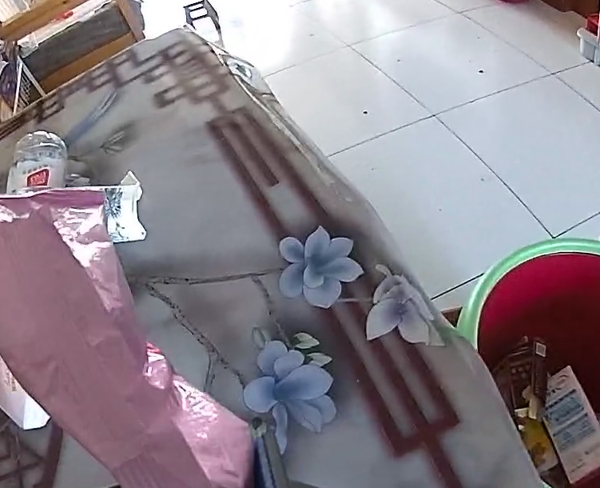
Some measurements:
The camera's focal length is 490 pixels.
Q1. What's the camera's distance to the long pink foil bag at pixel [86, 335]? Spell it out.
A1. nine centimetres

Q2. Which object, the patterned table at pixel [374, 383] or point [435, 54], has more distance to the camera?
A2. point [435, 54]

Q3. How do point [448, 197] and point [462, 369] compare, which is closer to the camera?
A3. point [462, 369]

